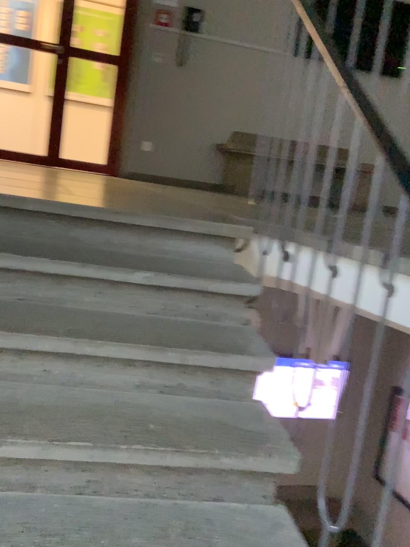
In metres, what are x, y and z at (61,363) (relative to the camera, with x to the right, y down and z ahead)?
(-0.41, 0.26, 1.73)

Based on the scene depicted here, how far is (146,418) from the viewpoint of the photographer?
5.39ft

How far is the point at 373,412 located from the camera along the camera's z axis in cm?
126

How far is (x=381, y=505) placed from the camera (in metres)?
1.14

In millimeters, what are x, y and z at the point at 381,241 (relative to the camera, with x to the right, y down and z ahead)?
(620, -111, 2150)

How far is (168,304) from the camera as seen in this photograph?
6.72 ft

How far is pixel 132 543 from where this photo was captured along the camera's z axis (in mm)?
1352

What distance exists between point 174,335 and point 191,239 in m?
0.56

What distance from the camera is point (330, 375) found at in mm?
1592

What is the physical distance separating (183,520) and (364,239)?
0.94m

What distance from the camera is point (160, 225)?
2.33m

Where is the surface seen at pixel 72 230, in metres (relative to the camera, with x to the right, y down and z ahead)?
(-0.49, -0.16, 2.23)

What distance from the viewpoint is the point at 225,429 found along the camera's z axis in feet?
5.46

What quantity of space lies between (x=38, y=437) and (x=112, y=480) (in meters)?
0.22

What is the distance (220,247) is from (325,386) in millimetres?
881

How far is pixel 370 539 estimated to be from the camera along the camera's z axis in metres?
1.25

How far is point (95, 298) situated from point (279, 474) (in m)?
0.84

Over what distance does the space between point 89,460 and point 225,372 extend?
0.54 metres
